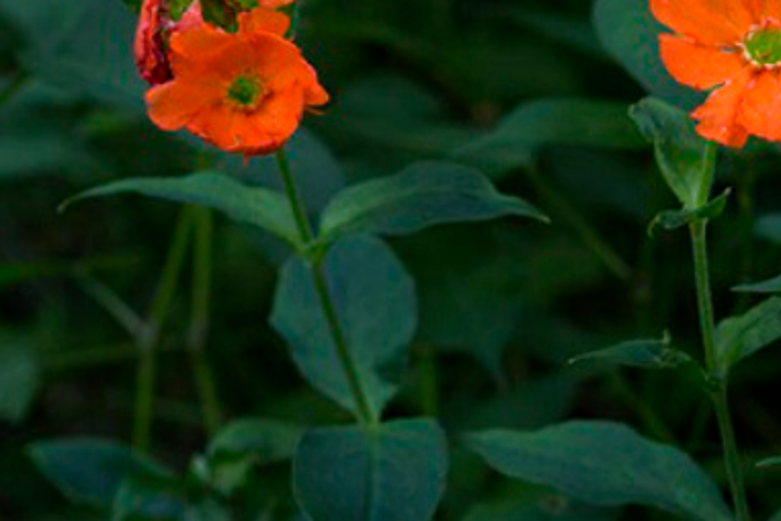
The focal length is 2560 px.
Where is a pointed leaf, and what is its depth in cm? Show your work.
Location: (210, 197)
Opposite edges: (64, 202), (290, 212)
Size in pixels = sqrt((290 - 64)^2 + (212 - 202)^2) = 226 px
Actual size ≈ 4.8 cm
Depth = focal length * actual size / size in pixels = 2560 * 4.8 / 226 = 54.4 cm
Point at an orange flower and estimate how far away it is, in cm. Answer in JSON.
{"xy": [771, 35], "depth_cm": 51.8}
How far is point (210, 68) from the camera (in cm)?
49.6
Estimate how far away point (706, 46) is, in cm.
51.9
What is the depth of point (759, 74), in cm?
51.4
